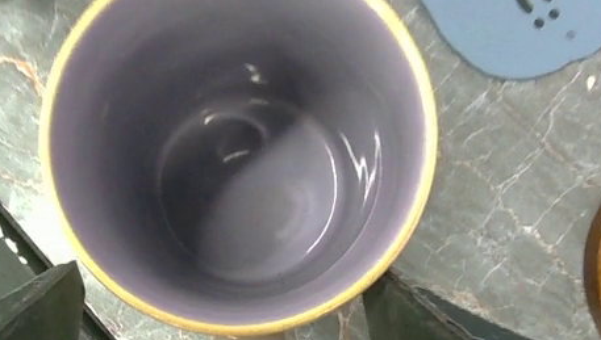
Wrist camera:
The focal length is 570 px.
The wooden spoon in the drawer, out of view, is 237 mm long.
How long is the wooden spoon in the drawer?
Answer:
237 mm
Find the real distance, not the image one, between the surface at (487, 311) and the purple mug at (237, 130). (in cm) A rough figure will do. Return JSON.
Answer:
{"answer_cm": 13}
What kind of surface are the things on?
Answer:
They are on a grey, marble-patterned surface with pale veins.
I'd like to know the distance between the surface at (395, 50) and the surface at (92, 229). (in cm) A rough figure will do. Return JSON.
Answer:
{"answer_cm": 8}
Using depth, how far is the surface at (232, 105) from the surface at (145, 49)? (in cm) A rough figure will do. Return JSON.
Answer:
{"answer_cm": 5}
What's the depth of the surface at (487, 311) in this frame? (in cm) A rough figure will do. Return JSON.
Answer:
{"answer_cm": 24}
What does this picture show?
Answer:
It shows a close view down into an empty, purple-grey cup-like vessel with a yellow rim, by a robot's or hand-held gripper's dark fingers.
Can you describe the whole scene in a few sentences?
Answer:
A round, empty vessel with a glossy purple-grey inside and a yellow rim is seen from above, with dark gripper fingers near the bottom edge of the photo. It's over a grey, marble-patterned surface with pale veins. Part of a flat blue item with dark holes is at the top right, and a brown, curved edge shows at the far right.
